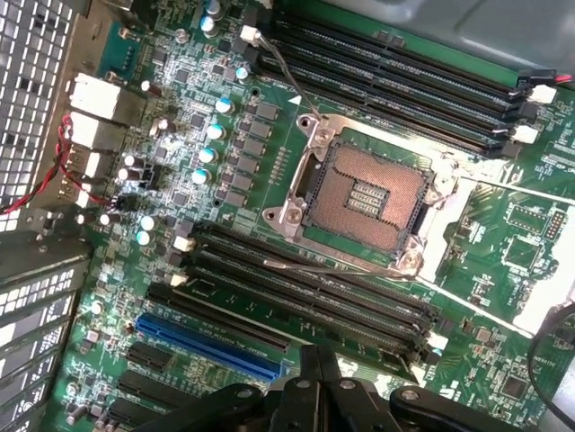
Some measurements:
the motherboard at column 225, row 136 distance from lens:
0.203 meters.
Euclidean the motherboard at column 225, row 136–the spot at column 498, row 191:
0.156 meters.
viewer distance to the spot at column 126, row 26:
0.197 meters.
